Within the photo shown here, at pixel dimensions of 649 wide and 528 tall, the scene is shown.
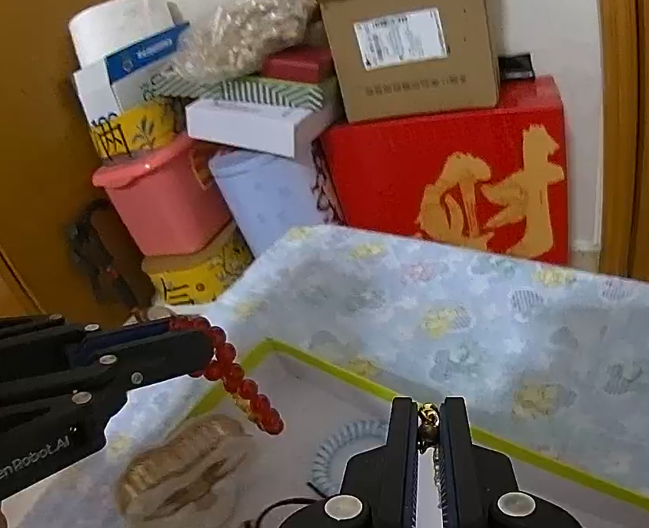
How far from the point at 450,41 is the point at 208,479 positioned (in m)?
0.637

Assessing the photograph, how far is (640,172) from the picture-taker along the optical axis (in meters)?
0.742

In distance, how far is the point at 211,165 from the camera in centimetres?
80.9

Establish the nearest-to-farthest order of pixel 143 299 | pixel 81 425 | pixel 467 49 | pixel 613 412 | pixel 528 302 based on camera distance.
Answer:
pixel 81 425, pixel 613 412, pixel 528 302, pixel 467 49, pixel 143 299

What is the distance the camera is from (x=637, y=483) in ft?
0.584

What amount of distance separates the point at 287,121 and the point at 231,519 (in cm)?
56.5

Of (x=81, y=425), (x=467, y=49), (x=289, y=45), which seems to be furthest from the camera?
(x=289, y=45)

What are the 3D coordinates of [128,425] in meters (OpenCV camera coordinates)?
(-0.159, 0.121, 0.335)

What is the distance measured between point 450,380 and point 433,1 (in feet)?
1.830

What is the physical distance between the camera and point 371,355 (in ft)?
1.031

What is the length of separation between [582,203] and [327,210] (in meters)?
0.517

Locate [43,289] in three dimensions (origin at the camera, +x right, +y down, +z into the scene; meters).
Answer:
(-0.534, 0.036, 0.775)

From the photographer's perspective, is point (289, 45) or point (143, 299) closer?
point (289, 45)

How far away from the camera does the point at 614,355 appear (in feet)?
0.801

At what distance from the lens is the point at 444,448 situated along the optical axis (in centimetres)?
9.3

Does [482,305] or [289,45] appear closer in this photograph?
[482,305]

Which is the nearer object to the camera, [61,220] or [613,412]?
[613,412]

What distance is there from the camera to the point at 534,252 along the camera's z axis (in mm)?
793

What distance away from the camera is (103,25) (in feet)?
2.432

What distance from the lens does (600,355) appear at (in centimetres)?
24.8

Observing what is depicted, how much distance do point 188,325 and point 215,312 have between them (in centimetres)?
21.8

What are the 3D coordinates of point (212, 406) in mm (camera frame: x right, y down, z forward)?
(-74, 88, 289)

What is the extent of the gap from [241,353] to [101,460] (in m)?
0.144
